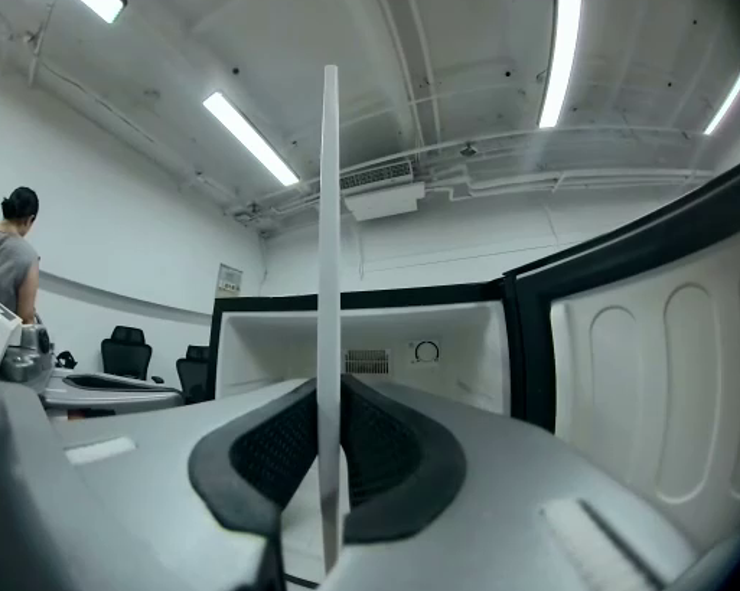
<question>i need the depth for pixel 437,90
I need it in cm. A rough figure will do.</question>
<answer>168 cm.</answer>
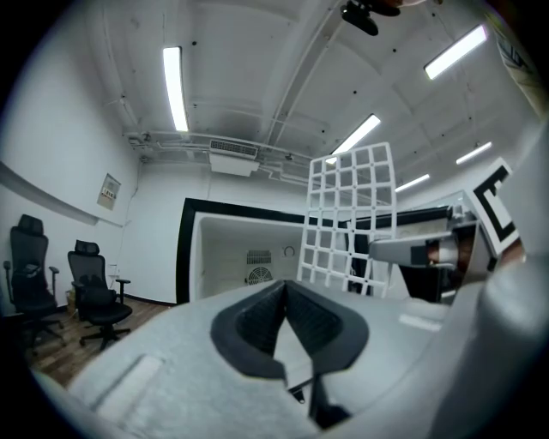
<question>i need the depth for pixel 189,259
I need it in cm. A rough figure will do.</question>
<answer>17 cm.</answer>
